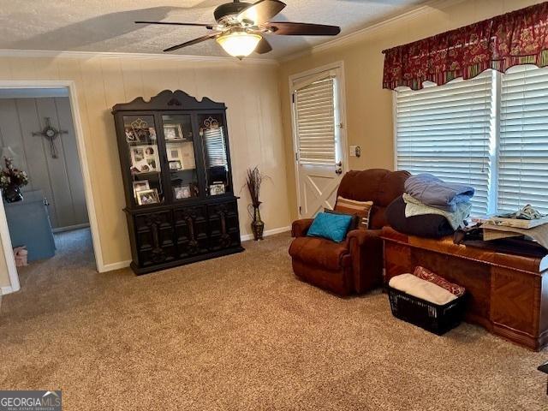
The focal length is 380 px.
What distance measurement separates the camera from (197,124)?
4539 millimetres

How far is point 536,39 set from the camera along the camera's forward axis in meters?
2.57

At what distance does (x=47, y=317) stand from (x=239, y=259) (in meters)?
1.99

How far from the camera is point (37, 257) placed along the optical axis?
5.28m

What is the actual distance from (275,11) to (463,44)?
1.72m

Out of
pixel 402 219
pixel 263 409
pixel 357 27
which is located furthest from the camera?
pixel 357 27

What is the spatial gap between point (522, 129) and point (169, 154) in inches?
138

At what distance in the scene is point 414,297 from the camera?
8.84 ft

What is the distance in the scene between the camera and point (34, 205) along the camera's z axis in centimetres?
528

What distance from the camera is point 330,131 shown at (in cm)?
464

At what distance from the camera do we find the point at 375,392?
6.85ft

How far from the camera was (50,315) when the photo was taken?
3375mm

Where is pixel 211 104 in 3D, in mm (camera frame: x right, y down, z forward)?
(-752, -1213, 4582)

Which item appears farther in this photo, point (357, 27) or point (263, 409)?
point (357, 27)

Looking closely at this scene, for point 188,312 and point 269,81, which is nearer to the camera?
point 188,312

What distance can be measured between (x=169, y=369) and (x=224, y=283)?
141cm

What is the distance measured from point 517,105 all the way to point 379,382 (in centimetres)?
223

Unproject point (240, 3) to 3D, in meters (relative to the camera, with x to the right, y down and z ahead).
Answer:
(-0.20, -1.18, 2.24)

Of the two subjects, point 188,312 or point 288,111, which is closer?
point 188,312

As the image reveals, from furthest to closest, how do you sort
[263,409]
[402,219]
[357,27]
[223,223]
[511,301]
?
[223,223], [357,27], [402,219], [511,301], [263,409]

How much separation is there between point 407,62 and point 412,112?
1.52 feet

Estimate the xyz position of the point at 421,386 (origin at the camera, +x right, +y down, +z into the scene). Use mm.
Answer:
(812, 996, 2107)

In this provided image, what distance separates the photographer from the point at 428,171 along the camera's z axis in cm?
363
